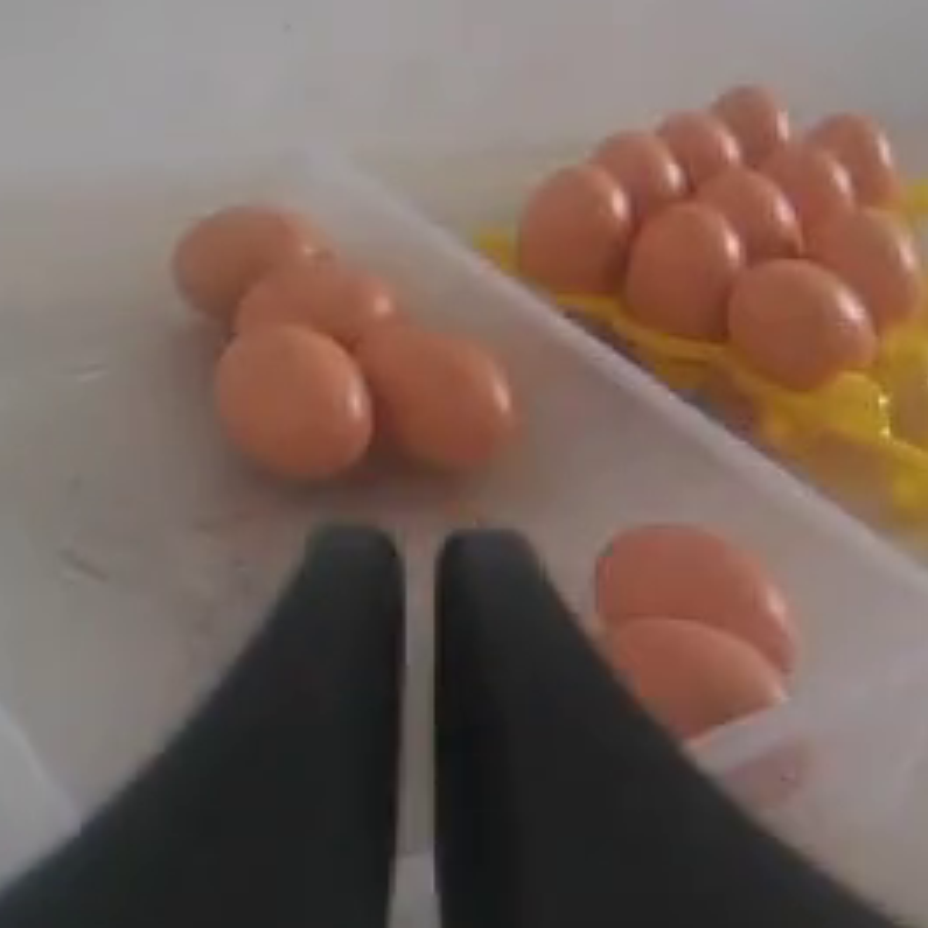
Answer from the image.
At what distance from the camera does the brown egg at <292, 400> appear? Use inches. Number only. 20.2
Tell me the width of the brown egg at <292, 400> in the real world. Use inches. Number only. 2.1
